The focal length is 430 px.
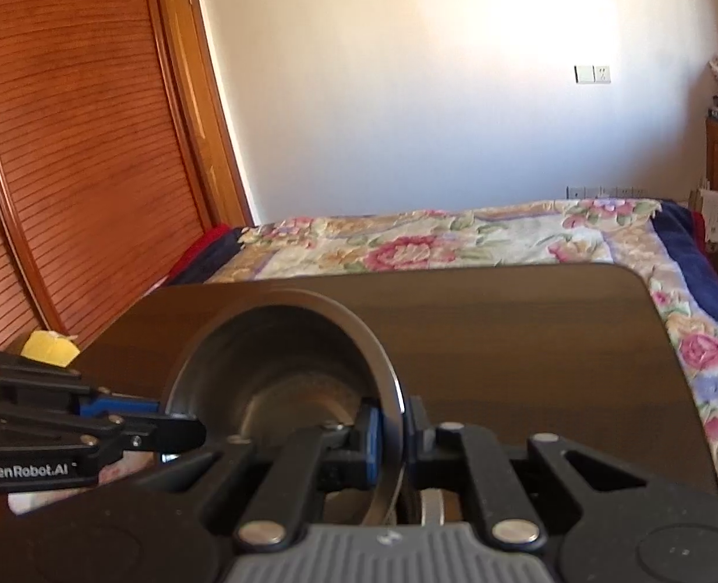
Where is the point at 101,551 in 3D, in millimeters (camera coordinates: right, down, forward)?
(-39, 38, 47)

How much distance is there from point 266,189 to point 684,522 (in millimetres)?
2593

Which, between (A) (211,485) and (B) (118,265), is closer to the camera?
(A) (211,485)

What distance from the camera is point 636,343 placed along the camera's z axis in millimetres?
288

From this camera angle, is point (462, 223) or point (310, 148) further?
point (310, 148)

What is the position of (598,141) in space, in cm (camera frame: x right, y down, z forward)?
(113.2, -73.5, 174.2)

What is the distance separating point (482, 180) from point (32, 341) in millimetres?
1982

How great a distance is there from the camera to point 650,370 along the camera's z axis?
0.260 metres

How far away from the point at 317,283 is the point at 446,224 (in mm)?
921

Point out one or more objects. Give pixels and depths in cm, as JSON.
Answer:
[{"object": "floral bedspread", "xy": [448, 241], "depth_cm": 123.5}]

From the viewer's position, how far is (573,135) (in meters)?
1.777

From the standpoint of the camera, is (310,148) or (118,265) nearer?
(118,265)

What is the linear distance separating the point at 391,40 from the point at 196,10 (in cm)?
116.7

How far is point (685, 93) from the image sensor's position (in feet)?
4.745

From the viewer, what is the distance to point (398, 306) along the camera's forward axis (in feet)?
1.397

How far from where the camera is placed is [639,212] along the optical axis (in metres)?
1.084

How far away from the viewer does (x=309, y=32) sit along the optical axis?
1.948 meters

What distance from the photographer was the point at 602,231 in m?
1.084
